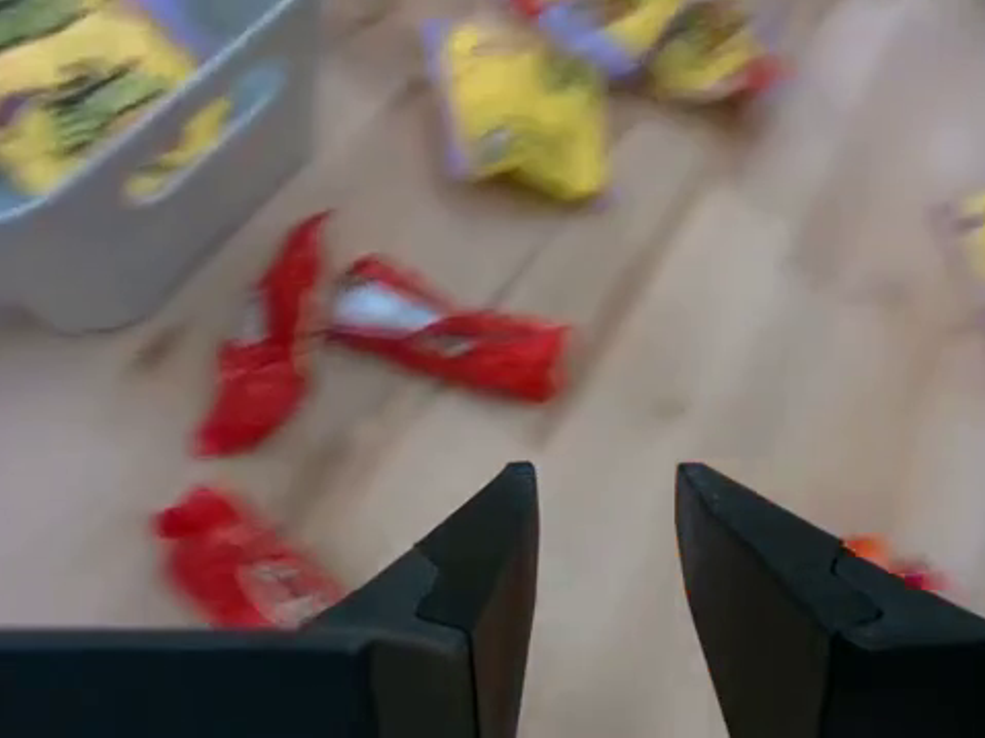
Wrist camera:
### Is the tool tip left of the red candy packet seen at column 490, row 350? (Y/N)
N.

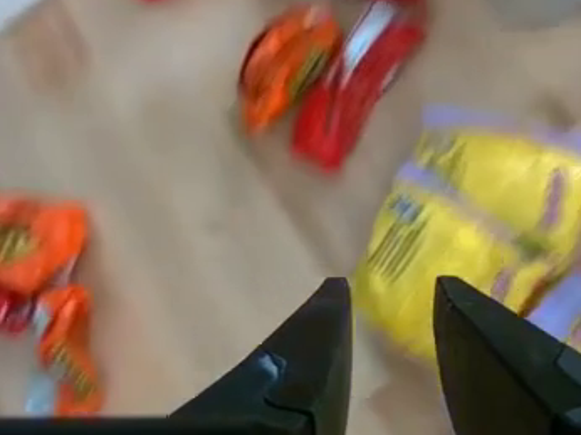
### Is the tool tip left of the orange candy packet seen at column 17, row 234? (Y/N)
N.

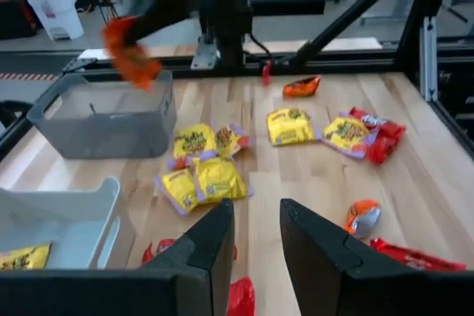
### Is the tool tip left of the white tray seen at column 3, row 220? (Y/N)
N.

